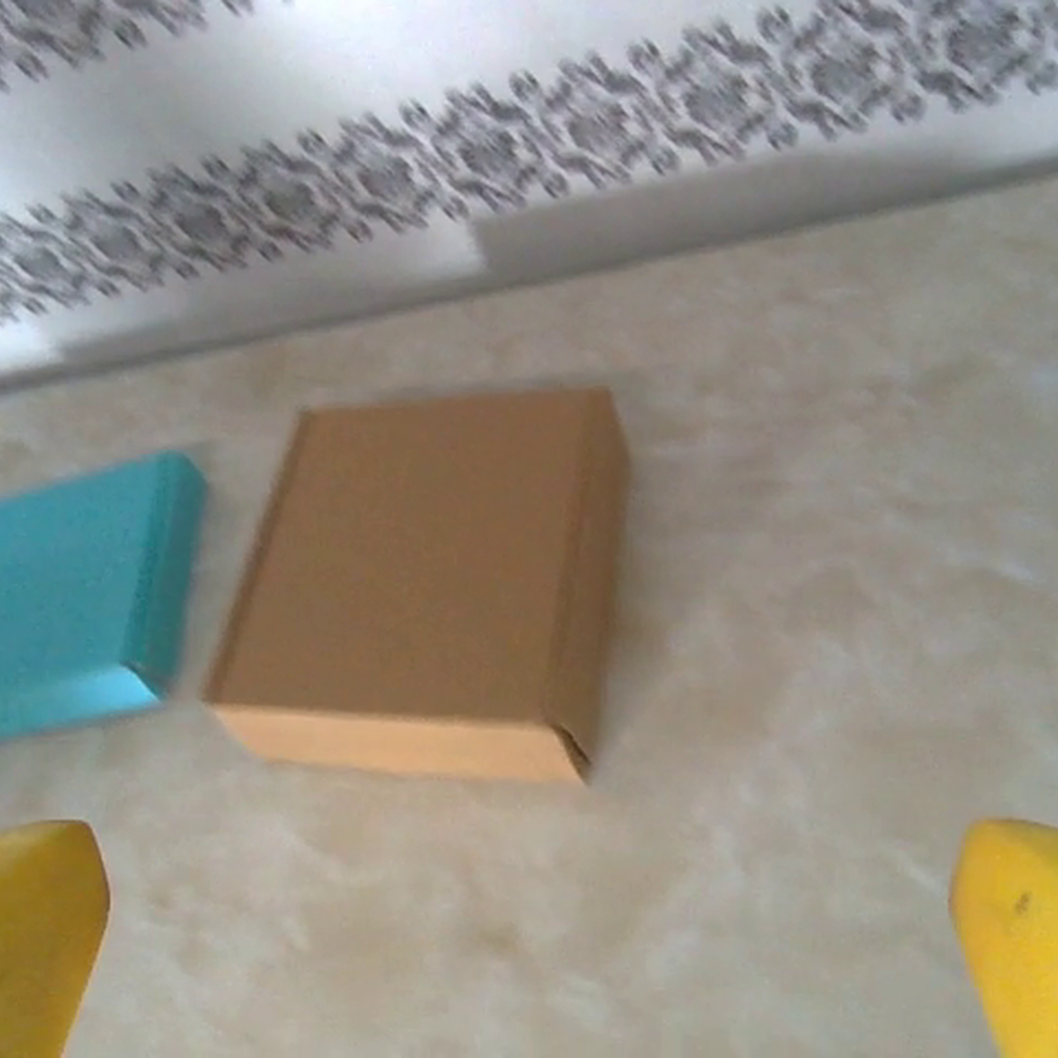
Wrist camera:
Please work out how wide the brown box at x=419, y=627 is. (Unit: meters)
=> Just about 0.156 m.
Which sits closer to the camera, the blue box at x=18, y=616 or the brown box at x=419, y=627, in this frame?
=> The brown box is nearer the lens.
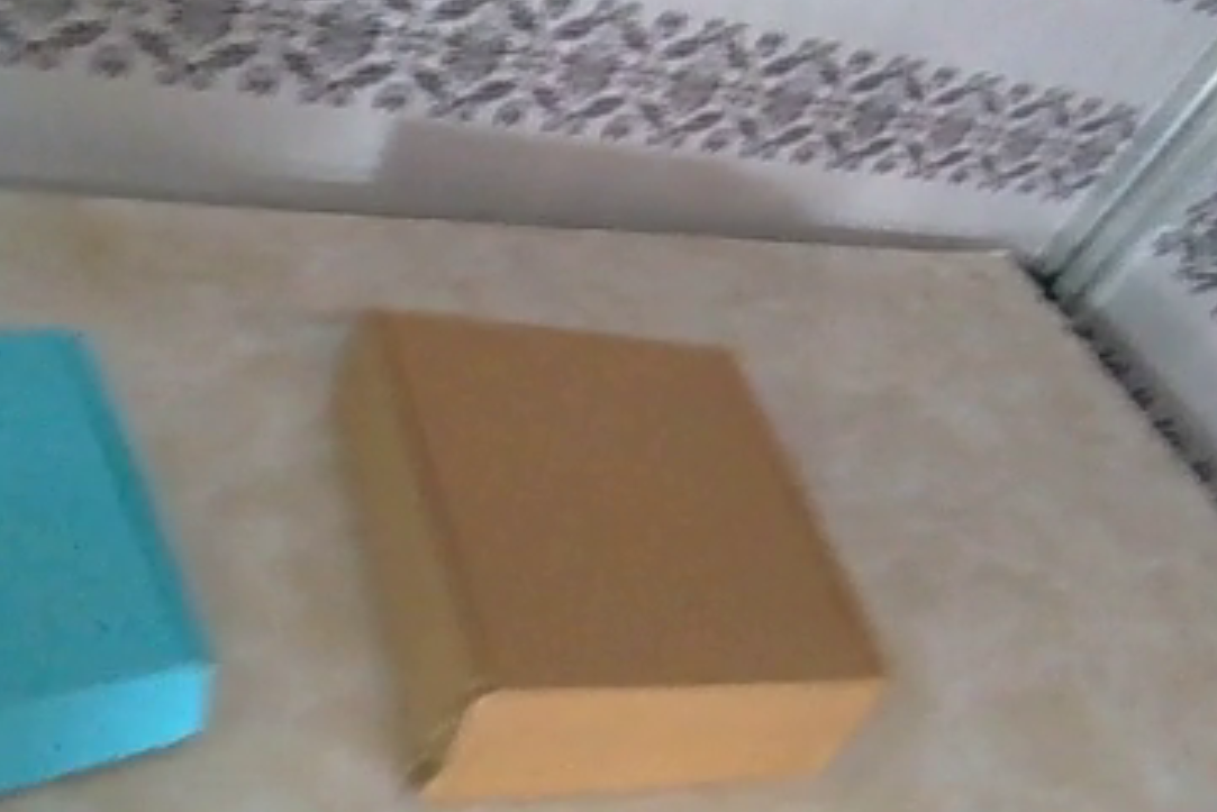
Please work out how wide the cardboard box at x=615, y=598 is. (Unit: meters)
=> Just about 0.155 m.
